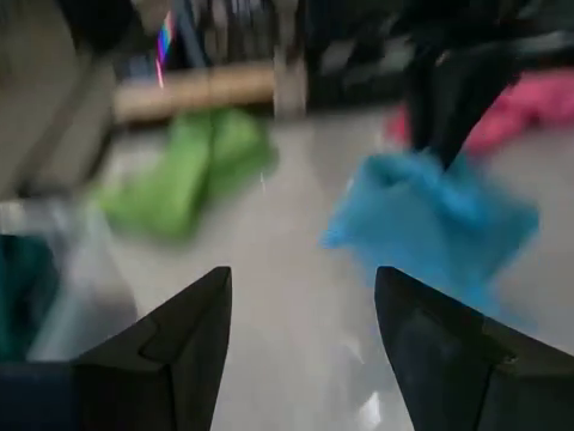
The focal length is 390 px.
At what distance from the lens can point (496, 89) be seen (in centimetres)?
23.6

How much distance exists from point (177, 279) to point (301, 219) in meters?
0.164

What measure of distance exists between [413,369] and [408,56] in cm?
22.4

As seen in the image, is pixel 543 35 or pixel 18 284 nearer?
pixel 543 35

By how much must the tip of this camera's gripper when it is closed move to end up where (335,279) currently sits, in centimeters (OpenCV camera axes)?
(4.5, 4.8, 30.5)

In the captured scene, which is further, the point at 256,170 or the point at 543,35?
the point at 256,170

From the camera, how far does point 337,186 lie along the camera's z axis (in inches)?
19.96

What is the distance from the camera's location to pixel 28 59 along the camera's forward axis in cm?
346.2

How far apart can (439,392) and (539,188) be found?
0.469 meters

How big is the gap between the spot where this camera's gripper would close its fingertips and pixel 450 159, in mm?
190

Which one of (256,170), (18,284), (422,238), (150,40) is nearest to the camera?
(422,238)

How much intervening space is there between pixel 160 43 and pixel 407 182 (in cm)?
182.8

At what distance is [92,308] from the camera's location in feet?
0.958

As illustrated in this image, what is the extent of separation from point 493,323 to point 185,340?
0.056 m

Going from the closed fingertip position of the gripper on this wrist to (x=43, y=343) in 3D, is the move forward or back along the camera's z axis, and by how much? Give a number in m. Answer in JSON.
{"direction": "forward", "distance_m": 0.131}

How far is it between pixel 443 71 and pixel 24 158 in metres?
2.780

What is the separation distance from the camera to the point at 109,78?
293.7 centimetres

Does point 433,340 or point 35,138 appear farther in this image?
point 35,138

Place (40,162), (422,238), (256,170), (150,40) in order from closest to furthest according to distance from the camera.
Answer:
1. (422,238)
2. (256,170)
3. (150,40)
4. (40,162)

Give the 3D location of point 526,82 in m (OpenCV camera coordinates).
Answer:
(0.314, -0.175, 0.516)

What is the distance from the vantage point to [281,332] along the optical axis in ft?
1.258

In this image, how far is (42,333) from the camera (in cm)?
26.2

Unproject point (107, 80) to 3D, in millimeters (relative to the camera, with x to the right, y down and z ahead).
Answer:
(-1384, -1033, 2913)

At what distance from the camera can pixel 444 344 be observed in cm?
7.2

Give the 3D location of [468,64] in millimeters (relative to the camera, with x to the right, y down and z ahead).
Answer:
(105, -88, 229)

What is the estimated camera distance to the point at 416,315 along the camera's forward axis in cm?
8.2

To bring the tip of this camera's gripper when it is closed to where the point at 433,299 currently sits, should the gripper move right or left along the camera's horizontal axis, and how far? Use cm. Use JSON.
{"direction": "right", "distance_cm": 2.5}
